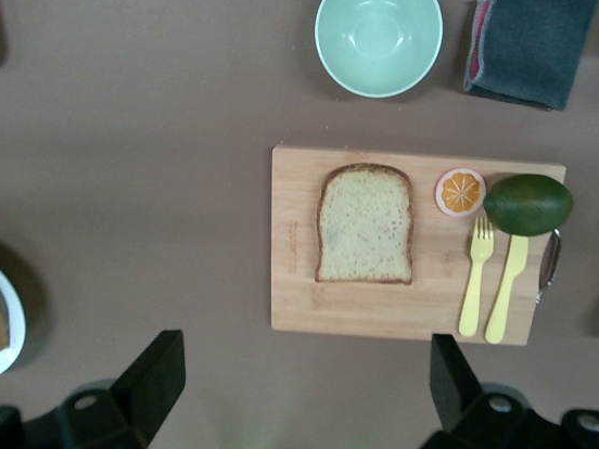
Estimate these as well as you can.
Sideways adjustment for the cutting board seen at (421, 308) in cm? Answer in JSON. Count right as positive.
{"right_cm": 11.9}
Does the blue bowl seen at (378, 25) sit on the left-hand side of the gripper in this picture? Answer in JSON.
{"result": false}
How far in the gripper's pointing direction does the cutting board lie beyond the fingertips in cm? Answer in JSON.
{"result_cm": 35.4}
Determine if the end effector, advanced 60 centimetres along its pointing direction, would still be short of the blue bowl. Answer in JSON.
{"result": false}
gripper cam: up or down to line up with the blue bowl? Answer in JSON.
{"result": "up"}
